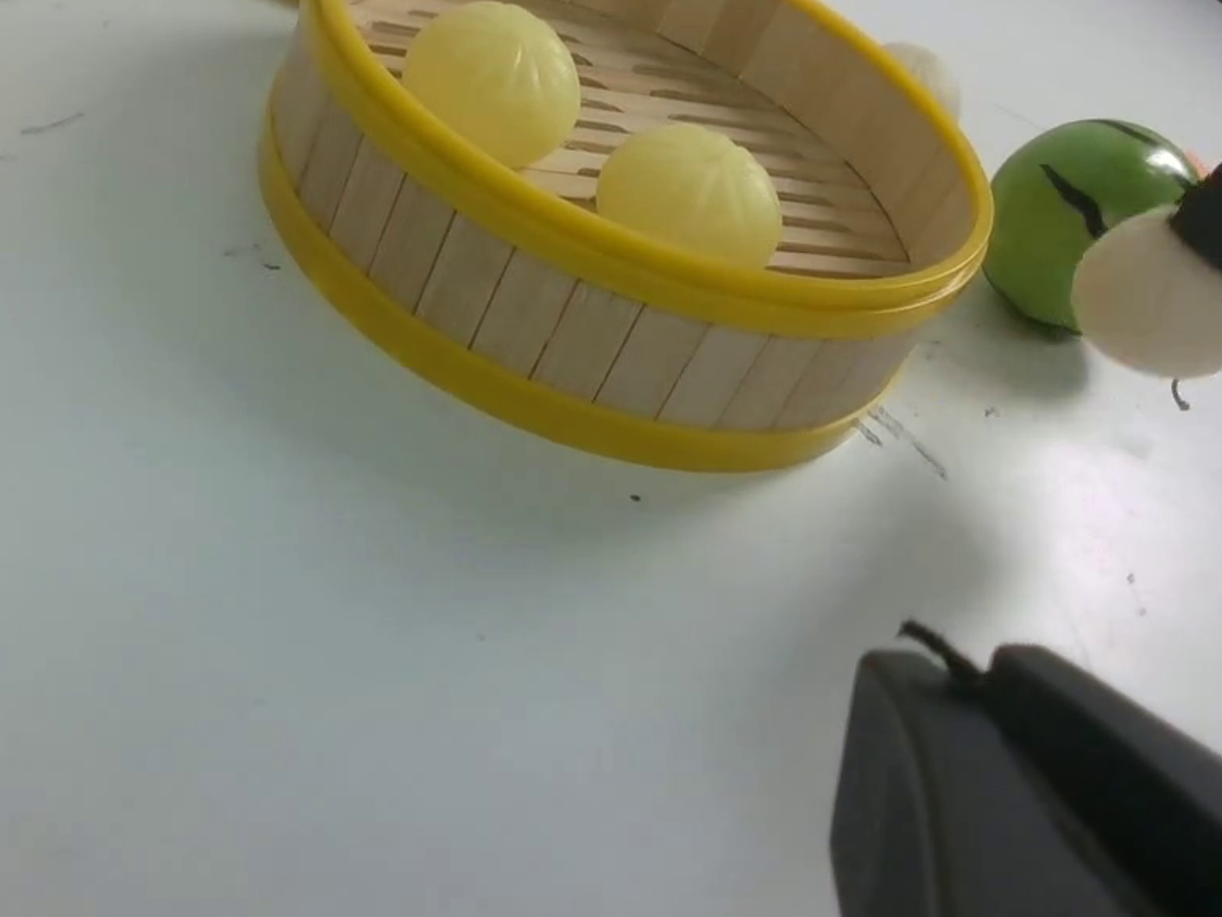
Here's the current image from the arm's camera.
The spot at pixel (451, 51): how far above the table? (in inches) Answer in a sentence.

The spot at pixel (451, 51) is 2.2 inches above the table.

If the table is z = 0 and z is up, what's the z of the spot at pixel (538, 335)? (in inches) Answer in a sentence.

The spot at pixel (538, 335) is 1.1 inches above the table.

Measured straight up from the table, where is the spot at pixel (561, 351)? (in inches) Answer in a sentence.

Measured up from the table, the spot at pixel (561, 351) is at 1.0 inches.

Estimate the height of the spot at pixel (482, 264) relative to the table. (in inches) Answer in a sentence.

Measured up from the table, the spot at pixel (482, 264) is at 1.6 inches.

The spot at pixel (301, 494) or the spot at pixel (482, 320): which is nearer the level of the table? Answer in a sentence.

The one that's lower is the spot at pixel (301, 494).

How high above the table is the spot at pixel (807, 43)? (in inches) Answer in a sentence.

Measured up from the table, the spot at pixel (807, 43) is at 2.3 inches.

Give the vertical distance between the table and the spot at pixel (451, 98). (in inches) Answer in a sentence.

Relative to the table, the height of the spot at pixel (451, 98) is 1.9 inches.

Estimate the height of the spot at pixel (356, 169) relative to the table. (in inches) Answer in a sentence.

The spot at pixel (356, 169) is 1.6 inches above the table.

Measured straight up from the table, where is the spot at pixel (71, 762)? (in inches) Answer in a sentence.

Relative to the table, the height of the spot at pixel (71, 762) is 0.0 inches.

